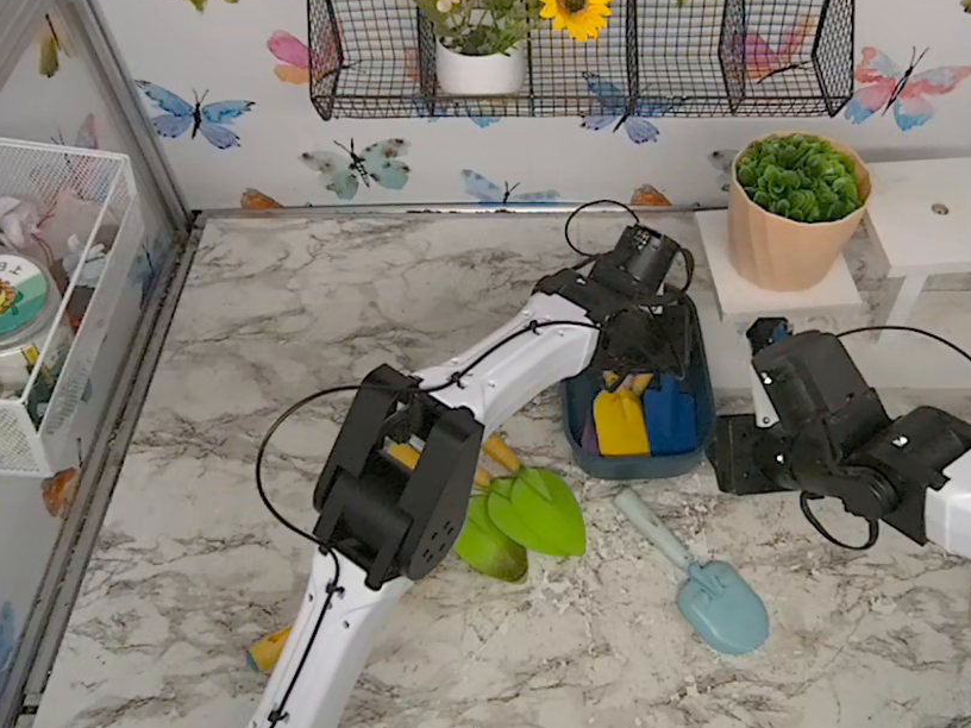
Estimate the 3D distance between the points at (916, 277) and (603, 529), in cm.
43.7
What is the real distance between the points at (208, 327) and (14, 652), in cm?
40.2
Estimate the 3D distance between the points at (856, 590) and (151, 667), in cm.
69.3
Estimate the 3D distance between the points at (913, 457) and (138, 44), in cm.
96.5
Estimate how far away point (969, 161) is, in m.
0.967
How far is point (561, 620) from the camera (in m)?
0.888
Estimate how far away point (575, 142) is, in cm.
118.9
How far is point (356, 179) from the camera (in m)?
1.242
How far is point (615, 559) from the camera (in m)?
0.924
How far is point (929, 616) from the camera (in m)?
0.889
